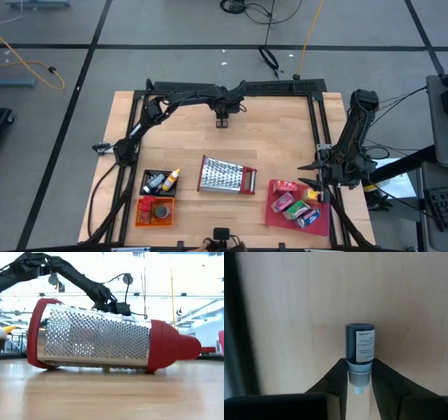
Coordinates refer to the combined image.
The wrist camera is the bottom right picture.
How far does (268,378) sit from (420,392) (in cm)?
12.9

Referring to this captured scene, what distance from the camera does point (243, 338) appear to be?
0.131 m

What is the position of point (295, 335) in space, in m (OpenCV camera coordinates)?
(-0.031, -0.001, 0.120)

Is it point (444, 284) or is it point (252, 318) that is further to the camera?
point (252, 318)

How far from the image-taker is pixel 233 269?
0.118 metres

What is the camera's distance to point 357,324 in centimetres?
9.0

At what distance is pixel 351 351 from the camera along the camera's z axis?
0.086m

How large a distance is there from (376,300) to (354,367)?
43 mm

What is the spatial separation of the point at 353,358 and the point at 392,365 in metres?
0.032

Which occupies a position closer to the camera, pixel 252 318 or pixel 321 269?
pixel 321 269

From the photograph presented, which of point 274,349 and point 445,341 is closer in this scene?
point 445,341

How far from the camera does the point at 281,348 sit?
12.8 cm

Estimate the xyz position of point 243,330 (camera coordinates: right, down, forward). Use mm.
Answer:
(-76, -4, 129)

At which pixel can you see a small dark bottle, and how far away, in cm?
[359,344], 8.3 cm

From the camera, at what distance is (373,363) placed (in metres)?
0.093

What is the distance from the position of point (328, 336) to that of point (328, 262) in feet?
0.161

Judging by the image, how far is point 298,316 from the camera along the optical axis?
0.115 meters

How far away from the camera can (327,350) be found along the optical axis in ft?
0.374
